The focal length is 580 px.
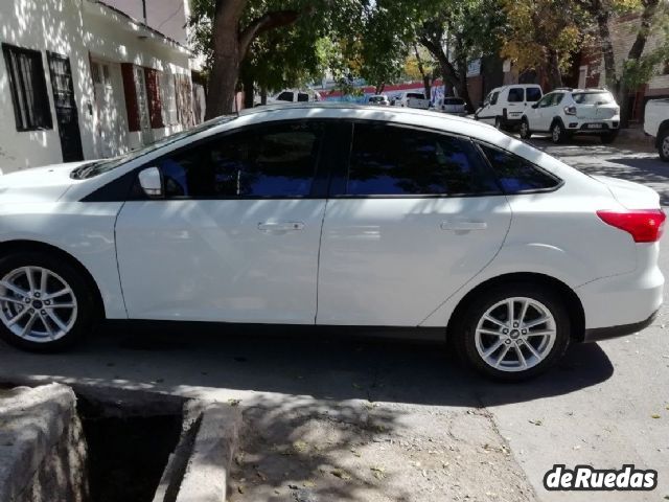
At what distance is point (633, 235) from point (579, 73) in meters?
31.0

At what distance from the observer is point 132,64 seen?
13.9 meters

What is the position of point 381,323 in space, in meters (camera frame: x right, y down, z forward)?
(0.30, 0.47, 3.73)

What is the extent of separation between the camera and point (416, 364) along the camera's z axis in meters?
4.15

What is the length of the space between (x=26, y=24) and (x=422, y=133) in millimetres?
7572

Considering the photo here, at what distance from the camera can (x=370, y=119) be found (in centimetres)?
373

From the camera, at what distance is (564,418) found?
137 inches

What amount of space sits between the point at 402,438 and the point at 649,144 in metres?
17.7

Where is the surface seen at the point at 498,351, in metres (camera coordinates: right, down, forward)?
(1.07, 0.66, 3.82)

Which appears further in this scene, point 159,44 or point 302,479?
point 159,44

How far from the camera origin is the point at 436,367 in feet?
13.5

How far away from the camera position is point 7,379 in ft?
11.3

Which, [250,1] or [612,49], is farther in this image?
[612,49]

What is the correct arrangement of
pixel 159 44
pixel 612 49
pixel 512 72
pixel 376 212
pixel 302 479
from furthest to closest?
pixel 512 72 → pixel 612 49 → pixel 159 44 → pixel 376 212 → pixel 302 479

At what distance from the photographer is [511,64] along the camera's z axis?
32.8 meters

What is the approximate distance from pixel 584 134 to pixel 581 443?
17576 mm

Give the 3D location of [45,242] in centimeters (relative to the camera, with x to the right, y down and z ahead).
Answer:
(-182, -6, 367)

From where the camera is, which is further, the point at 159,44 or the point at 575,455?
the point at 159,44

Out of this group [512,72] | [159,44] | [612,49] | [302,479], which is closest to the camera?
[302,479]

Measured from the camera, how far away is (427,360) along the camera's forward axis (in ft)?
13.8

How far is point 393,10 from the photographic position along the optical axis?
10750 mm

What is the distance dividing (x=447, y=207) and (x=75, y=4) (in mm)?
9626

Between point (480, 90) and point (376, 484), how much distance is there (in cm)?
4881
